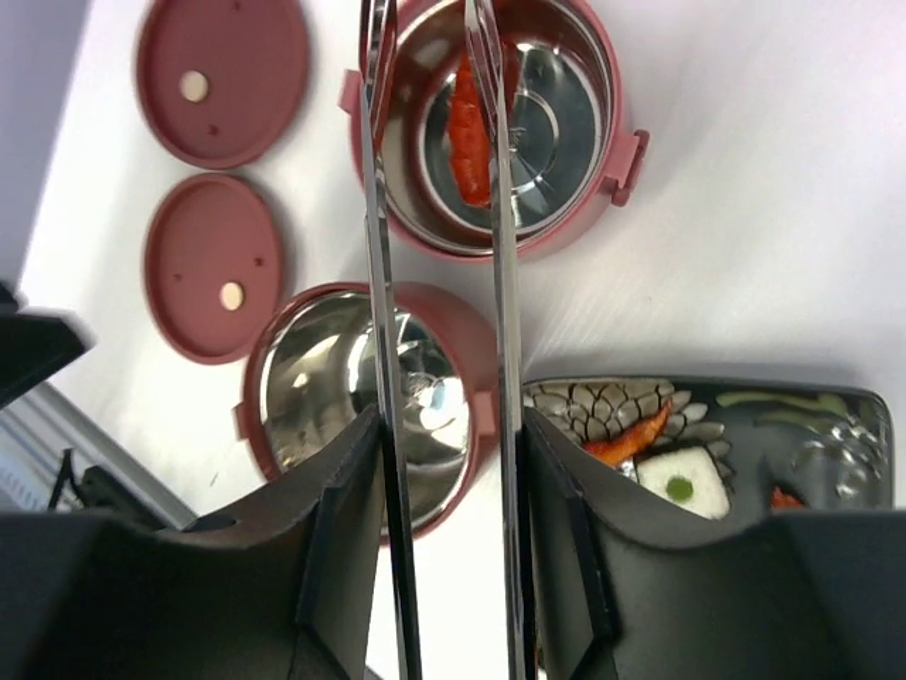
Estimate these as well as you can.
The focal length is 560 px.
Looking at the image, the dark-red disc lid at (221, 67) is positioned relative to the black flower-patterned square plate at (738, 452) in this vertical direction: up.
If the black flower-patterned square plate at (738, 452) were picked up and set down at the dark-red disc lid, it would have traveled across the image to the left.
